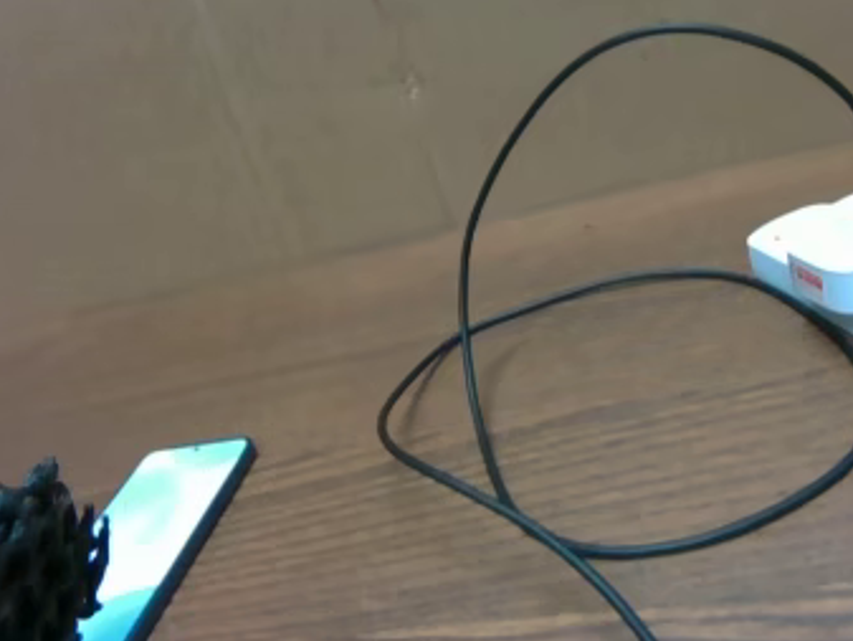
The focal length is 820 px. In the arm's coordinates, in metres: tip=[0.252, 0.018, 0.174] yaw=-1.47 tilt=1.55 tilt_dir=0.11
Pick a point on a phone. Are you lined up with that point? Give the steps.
Phone: pixel (160, 513)
Where the gripper would land, going straight down: below the picture
Offset right in the picture: about -0.248 m
Offset up in the picture: about 0.246 m
Picture right, in the arm's axes = (cos(yaw), sin(yaw)) = (cos(-1.47), sin(-1.47)) = (0.101, -0.995)
Picture up, in the arm's axes = (-sin(yaw), cos(yaw)) = (0.995, 0.101)
Move = offset right * picture right + offset up * picture up = -0.248 * (0.101, -0.995) + 0.246 * (0.995, 0.101) = (0.220, 0.272) m
New position = tip + move = (0.252, 0.018) + (0.220, 0.272) = (0.472, 0.290) m
Distance to move = sqrt(0.220^2 + 0.272^2) = 0.350 m
Lined up (within 0.02 m)? 0.350 >= 0.02, so no
